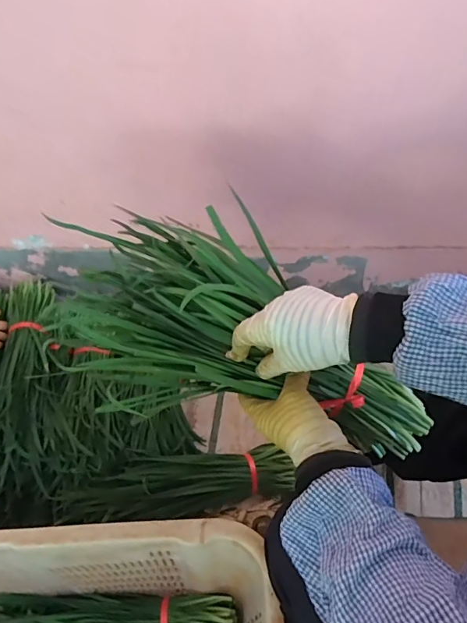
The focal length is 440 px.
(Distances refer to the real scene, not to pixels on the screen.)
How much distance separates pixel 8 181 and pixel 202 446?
0.59m

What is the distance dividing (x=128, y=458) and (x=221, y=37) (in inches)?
25.92

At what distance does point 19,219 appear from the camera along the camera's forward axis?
2.797 feet

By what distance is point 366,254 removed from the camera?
0.89 metres

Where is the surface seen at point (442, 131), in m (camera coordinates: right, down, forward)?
(0.351, -0.293, 0.764)

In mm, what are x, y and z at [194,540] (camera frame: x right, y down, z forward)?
(-45, 268, 477)

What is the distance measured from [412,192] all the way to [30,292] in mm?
751

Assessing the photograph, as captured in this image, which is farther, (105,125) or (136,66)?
(105,125)

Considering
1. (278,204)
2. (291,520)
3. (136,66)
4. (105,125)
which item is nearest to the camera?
(291,520)

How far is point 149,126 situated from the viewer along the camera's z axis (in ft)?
2.40

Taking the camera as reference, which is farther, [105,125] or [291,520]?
[105,125]

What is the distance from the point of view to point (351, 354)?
1.257 ft

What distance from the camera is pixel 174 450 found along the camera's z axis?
0.80 metres

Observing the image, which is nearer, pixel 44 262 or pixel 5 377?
pixel 5 377

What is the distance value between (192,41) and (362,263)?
488mm

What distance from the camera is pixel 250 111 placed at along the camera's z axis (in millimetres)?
720

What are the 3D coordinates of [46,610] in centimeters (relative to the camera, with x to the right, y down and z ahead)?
(-28.0, 45.0, 61.0)

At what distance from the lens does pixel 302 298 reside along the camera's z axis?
415mm

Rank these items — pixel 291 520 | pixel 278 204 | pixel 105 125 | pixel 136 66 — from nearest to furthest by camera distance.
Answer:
pixel 291 520
pixel 136 66
pixel 105 125
pixel 278 204

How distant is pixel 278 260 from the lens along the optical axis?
892 mm

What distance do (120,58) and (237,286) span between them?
395 millimetres

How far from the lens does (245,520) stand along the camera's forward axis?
2.455 ft

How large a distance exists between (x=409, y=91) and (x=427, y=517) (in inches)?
29.47
